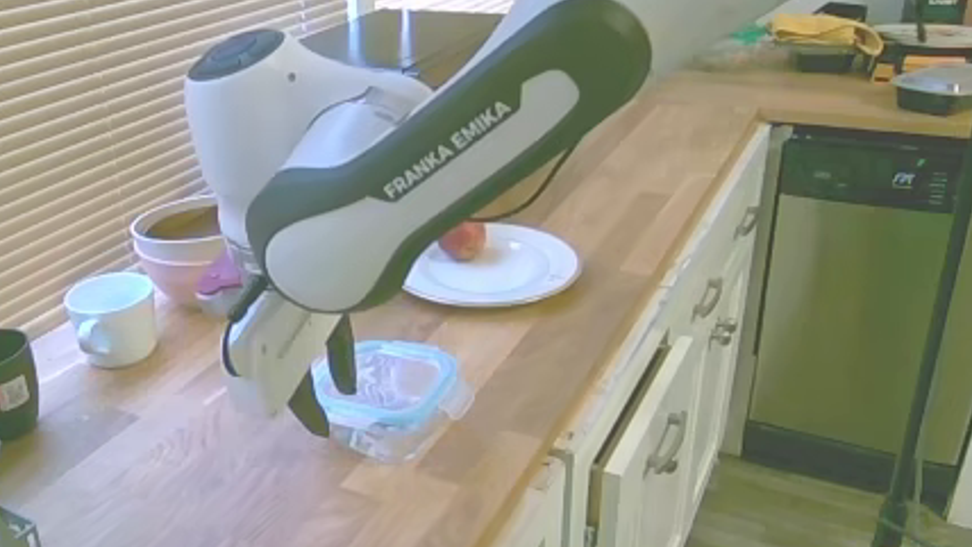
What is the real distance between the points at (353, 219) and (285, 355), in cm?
21.0
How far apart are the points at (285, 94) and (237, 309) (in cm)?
15.7
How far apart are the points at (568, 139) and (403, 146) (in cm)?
8.3
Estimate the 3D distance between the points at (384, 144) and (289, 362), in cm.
25.5
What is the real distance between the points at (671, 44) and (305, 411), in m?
0.446
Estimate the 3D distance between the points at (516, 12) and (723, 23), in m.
0.097
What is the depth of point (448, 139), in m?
0.445
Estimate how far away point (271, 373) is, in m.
0.651
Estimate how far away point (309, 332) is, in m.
0.697
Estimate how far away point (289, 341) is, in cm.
67.1
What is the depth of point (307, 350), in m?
0.697
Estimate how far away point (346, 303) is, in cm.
51.6
